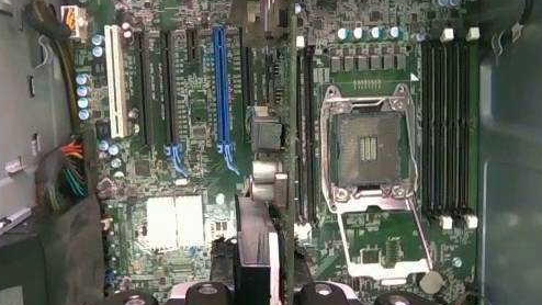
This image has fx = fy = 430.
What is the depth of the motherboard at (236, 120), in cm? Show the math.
Actual size ≈ 31.7 cm
Endpoints: (81, 120), (476, 120)
Apparent size = 476 - 81 = 395 px
Depth = focal length · actual size / apparent size = 430 · 31.7 / 395 = 34.5 cm
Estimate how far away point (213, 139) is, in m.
0.346
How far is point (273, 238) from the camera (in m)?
0.124
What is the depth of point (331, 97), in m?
0.344
